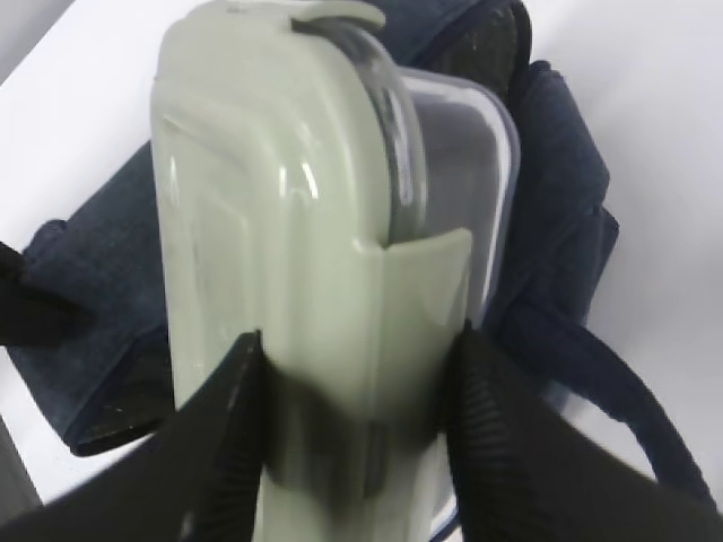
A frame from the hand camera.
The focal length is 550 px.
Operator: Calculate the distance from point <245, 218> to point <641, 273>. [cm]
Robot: 26
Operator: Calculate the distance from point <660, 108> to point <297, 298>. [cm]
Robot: 30
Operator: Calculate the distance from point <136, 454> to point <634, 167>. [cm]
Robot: 31
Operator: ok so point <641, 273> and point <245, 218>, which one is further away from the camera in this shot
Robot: point <641, 273>
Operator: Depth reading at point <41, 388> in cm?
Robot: 22
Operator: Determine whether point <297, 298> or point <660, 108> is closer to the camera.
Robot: point <297, 298>
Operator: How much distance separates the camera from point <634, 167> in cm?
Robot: 31
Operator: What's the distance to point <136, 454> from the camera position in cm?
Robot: 7
